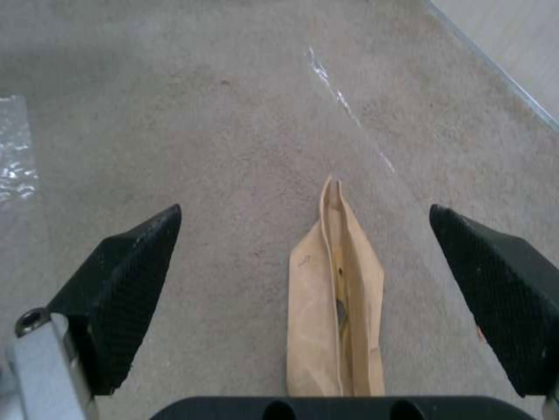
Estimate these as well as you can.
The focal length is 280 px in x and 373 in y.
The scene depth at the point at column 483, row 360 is 29.5 cm.
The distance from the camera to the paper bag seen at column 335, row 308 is 25.2 cm.
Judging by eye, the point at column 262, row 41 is 45.6 cm from the camera.
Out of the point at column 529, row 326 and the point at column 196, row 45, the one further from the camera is the point at column 196, row 45.
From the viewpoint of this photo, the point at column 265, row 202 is 32.1 cm away.
